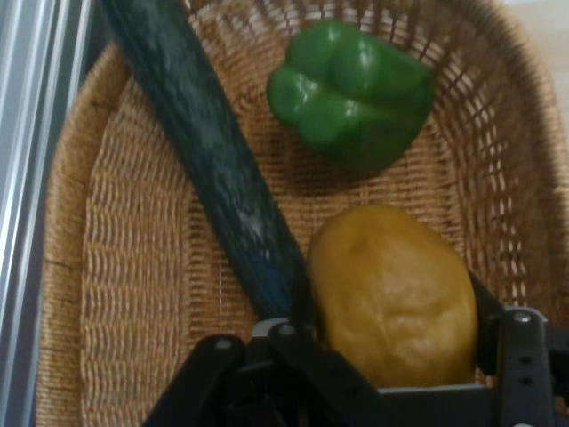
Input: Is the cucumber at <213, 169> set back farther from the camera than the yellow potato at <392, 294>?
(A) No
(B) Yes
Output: B
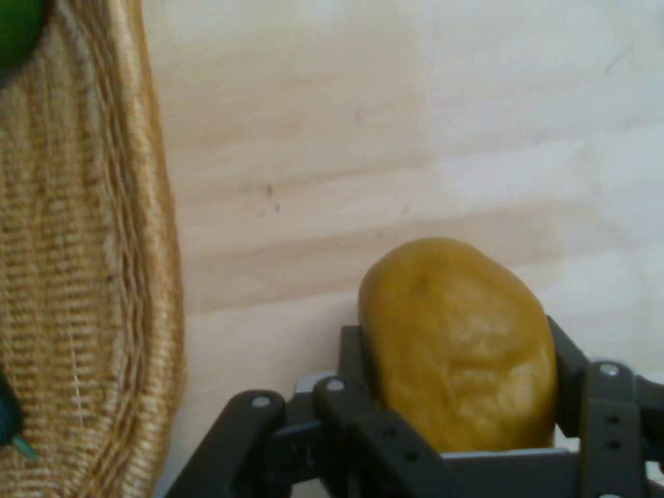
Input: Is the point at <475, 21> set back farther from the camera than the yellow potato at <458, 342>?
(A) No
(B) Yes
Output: B
